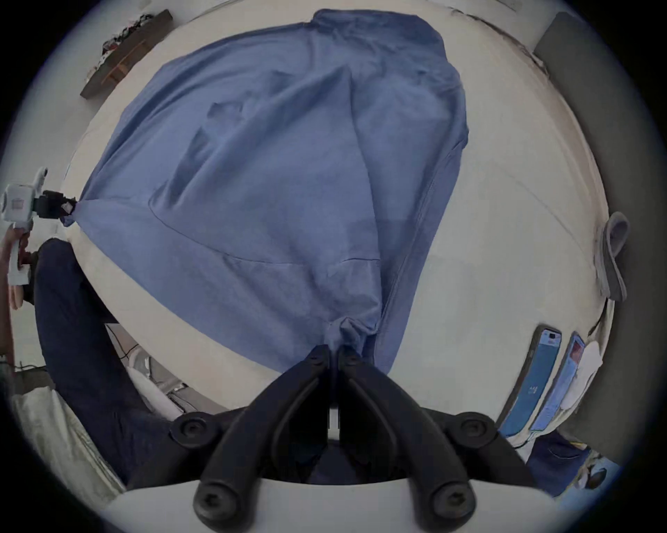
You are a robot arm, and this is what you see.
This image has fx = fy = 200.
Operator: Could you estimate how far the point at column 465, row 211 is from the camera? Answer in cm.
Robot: 14.6 cm or so.
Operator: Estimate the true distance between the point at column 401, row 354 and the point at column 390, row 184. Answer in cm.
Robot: That's roughly 13.8 cm.
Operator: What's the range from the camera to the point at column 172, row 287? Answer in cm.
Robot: About 15.0 cm from the camera.
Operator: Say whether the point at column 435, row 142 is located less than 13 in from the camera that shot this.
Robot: yes
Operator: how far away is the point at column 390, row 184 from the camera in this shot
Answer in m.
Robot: Close to 0.140 m.
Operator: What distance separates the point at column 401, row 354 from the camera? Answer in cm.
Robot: Close to 14.8 cm.
